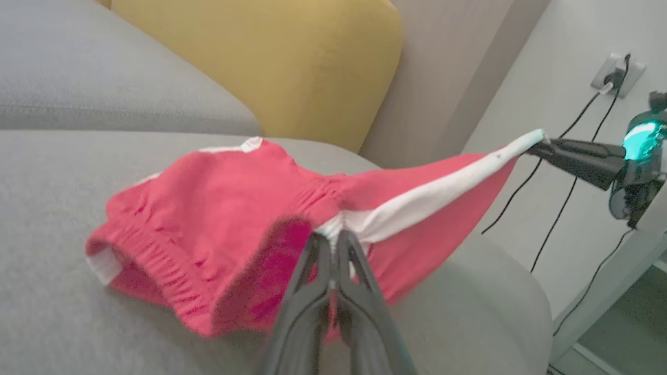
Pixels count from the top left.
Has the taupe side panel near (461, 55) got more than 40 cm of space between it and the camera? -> yes
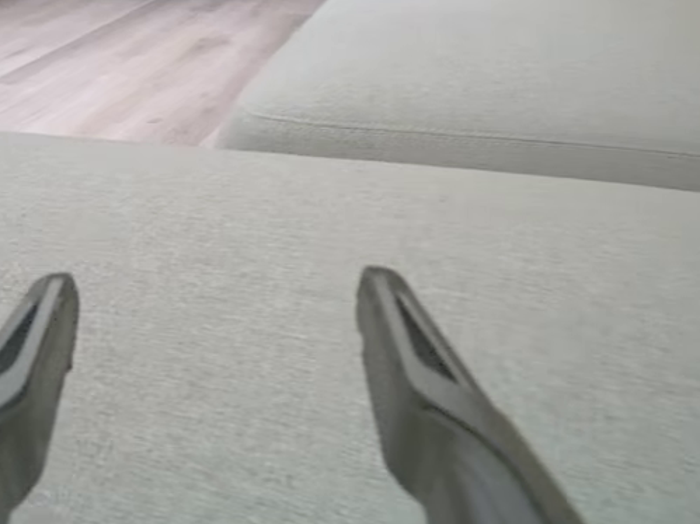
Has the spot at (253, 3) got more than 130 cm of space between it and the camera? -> yes
